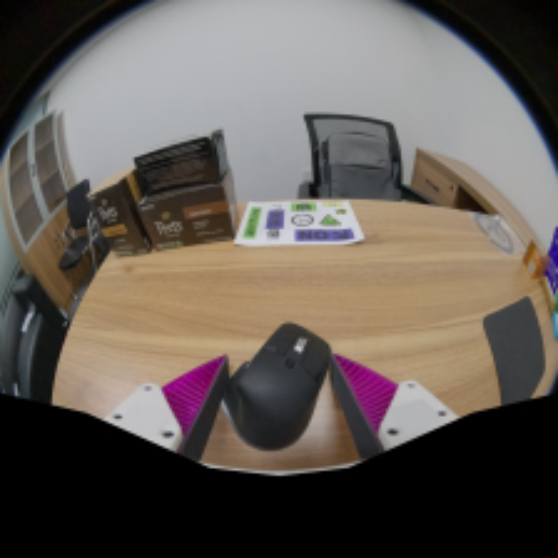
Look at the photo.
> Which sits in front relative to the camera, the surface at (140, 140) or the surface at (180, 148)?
The surface at (180, 148).
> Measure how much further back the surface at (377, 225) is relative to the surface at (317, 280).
Around 3.0 inches.
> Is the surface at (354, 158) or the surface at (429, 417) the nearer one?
The surface at (429, 417).
